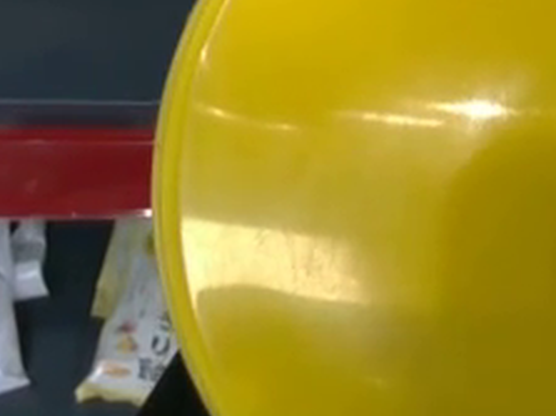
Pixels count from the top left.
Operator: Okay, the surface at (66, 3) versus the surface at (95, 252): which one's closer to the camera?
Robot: surface at (66, 3)
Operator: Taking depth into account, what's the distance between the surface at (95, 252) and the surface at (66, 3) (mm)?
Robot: 442
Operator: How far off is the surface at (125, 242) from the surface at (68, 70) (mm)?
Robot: 433
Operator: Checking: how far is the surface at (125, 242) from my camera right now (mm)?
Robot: 771
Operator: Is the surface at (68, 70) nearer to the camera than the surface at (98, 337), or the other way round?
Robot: surface at (68, 70)
